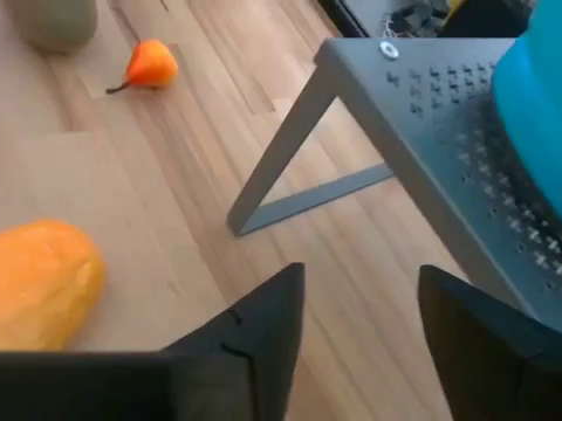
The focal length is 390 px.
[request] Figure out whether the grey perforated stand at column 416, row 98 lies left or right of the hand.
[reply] Right, judging by the image.
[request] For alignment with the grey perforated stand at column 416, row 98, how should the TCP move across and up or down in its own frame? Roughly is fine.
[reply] It's 2 centimetres right and 4 centimetres up.
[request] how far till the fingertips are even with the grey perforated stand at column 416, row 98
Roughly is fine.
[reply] About 6 centimetres.
